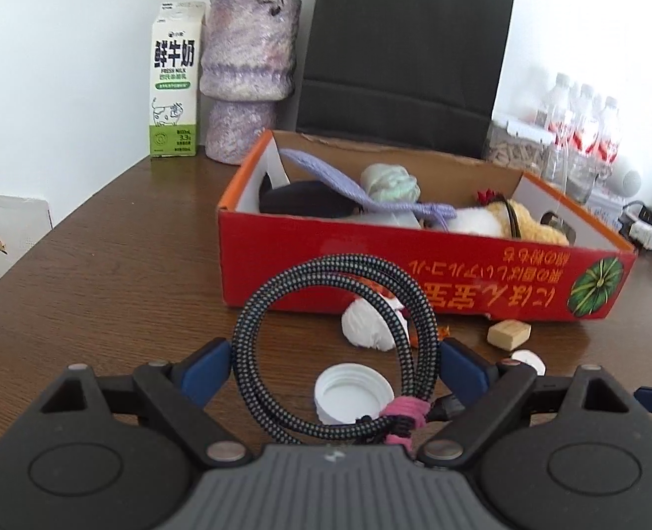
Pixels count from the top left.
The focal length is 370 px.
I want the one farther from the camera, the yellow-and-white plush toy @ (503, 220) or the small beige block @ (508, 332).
yellow-and-white plush toy
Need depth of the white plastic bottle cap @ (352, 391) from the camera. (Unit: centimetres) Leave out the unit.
18.9
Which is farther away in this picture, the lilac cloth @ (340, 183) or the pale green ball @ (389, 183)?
pale green ball
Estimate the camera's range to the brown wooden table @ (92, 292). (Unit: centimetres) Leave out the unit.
24.0
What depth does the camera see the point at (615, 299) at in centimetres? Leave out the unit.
25.1
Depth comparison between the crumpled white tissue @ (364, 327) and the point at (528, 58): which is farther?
point at (528, 58)
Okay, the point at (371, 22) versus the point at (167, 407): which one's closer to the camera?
point at (167, 407)
